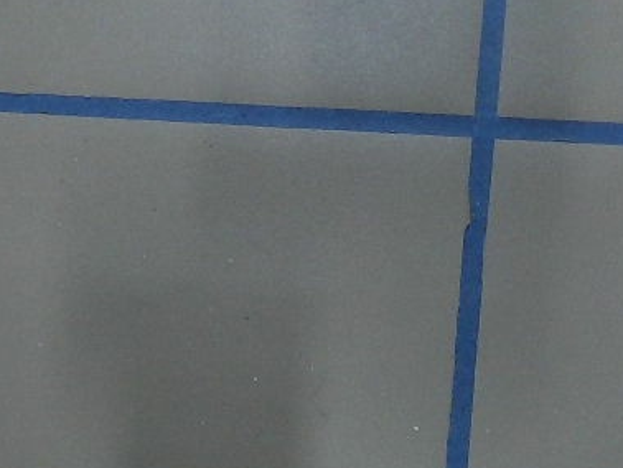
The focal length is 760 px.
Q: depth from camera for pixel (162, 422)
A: Somewhere near 356 mm.
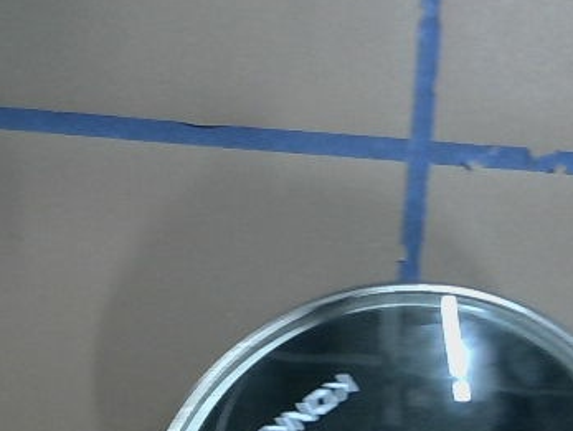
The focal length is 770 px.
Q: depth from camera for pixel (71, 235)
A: Somewhere near 341 mm.
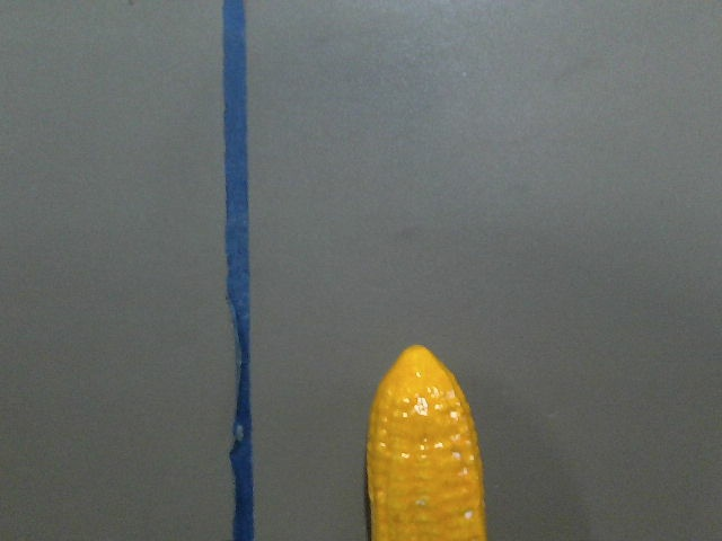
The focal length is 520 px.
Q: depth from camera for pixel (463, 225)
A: Somewhere near 210 mm.
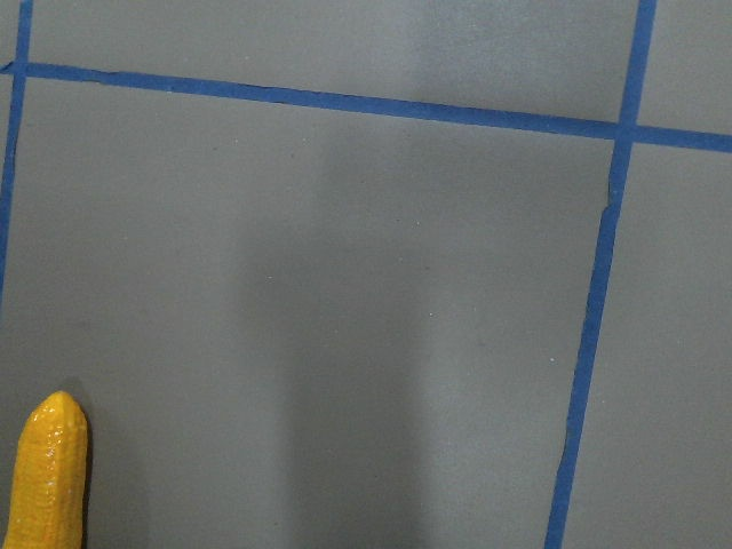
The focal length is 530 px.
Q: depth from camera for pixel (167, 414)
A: Somewhere near 362 mm.
